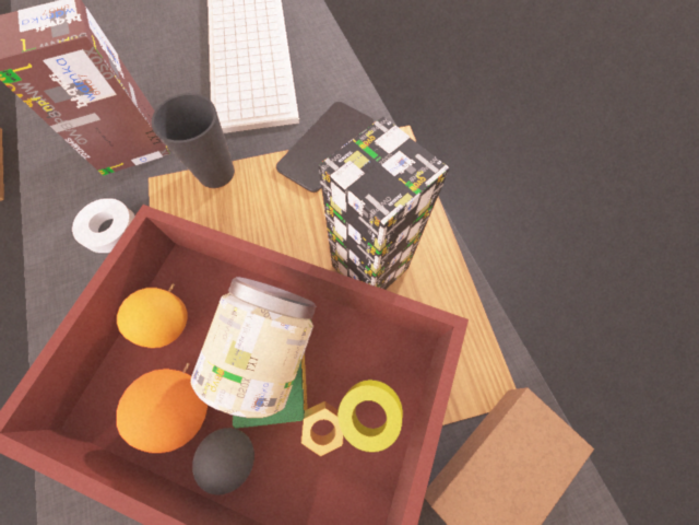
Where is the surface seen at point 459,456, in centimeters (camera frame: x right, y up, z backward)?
(11.1, -19.6, -35.6)

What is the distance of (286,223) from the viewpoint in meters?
0.479

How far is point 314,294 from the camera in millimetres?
437

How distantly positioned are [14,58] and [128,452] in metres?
0.415

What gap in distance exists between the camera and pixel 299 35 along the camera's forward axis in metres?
0.623

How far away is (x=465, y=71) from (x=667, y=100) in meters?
0.828

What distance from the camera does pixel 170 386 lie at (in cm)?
33.1

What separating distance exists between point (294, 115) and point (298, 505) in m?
0.502

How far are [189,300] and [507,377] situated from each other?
388 millimetres

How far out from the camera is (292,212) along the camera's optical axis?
0.485 m

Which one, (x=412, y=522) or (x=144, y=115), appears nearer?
(x=412, y=522)

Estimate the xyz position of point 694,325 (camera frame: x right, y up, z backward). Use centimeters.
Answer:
(107.4, -19.6, -109.8)

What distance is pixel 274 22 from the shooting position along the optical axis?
61.3 cm

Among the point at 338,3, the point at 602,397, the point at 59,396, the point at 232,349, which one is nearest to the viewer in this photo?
the point at 232,349

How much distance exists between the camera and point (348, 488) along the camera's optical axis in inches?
14.12

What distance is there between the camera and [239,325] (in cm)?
28.5

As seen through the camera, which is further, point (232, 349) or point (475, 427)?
point (475, 427)
